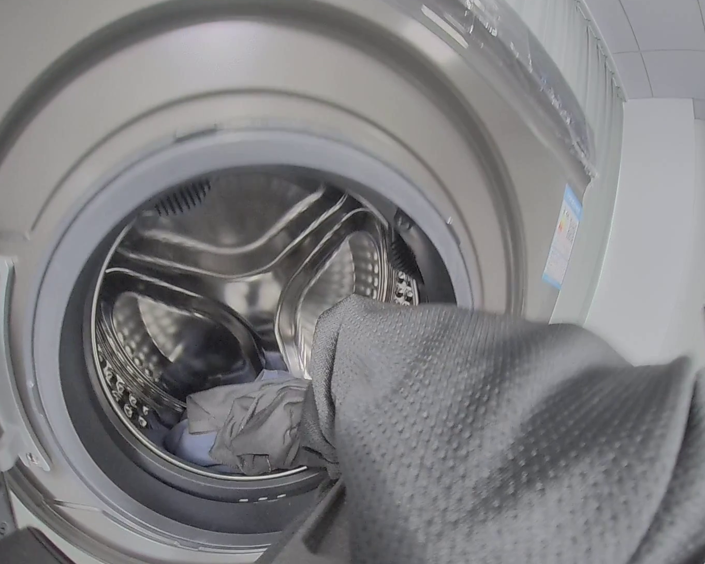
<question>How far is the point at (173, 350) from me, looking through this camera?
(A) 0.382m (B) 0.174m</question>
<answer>A</answer>
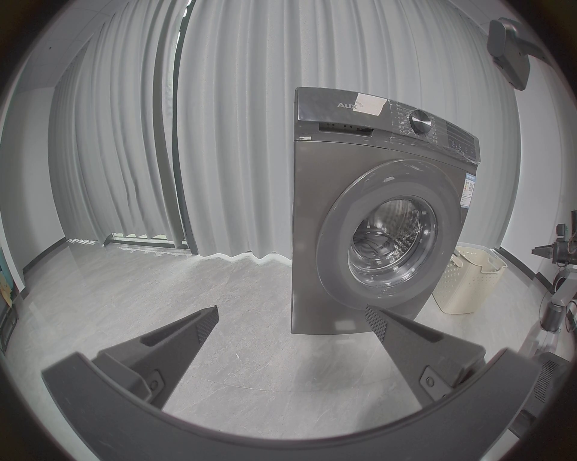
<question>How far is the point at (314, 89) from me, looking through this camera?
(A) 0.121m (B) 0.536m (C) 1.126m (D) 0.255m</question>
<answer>D</answer>
